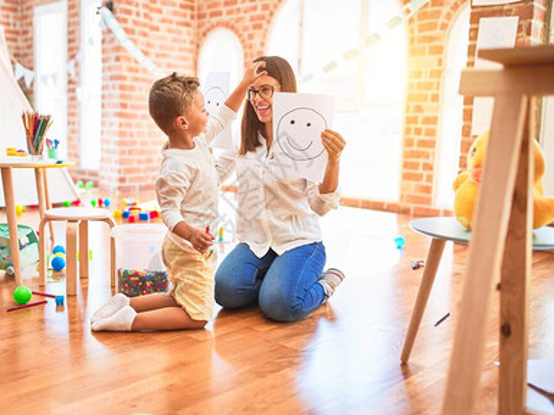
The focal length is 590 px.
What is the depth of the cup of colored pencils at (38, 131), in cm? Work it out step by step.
Edges: (36, 112), (36, 156)
Physical span: about 18.2 cm
Span in pixels = 156 - 112 = 44 px
Distance from the camera = focal length * physical span / span in pixels = 590 * 18.2 / 44 = 244.0 cm
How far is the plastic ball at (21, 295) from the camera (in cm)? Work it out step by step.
Edges: (21, 285), (21, 305)
Physical span: about 6.8 cm
Span in pixels = 305 - 285 = 20 px
Distance from the camera = focal length * physical span / span in pixels = 590 * 6.8 / 20 = 200.6 cm
